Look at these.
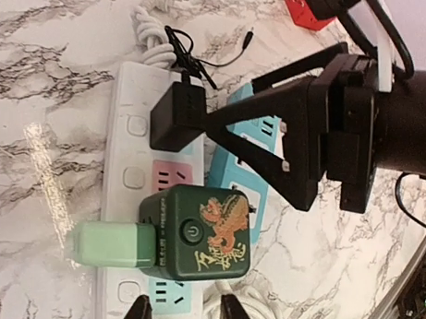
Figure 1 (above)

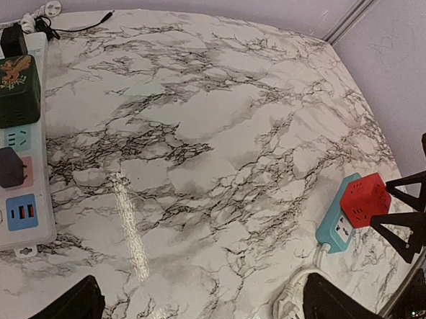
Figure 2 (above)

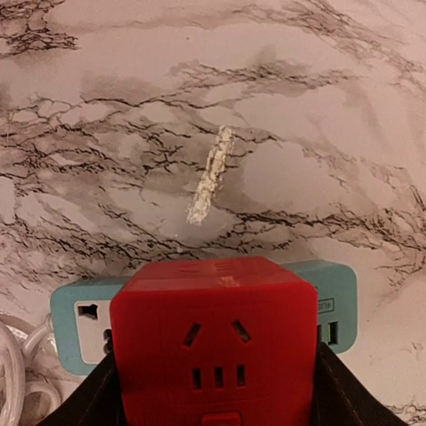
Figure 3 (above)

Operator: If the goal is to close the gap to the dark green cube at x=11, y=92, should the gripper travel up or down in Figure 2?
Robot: Up
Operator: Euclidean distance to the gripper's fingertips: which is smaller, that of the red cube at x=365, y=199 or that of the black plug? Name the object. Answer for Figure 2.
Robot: The black plug
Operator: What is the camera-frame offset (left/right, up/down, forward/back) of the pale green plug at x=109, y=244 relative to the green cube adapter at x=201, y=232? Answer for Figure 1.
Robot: 5.1 centimeters to the left, 0.6 centimeters down, 0.7 centimeters back
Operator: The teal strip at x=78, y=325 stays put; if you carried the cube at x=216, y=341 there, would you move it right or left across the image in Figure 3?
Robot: Left
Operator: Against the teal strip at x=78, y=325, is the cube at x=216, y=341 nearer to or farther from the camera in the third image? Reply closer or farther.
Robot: Closer
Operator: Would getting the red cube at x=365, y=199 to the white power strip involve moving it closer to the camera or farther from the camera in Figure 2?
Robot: Closer
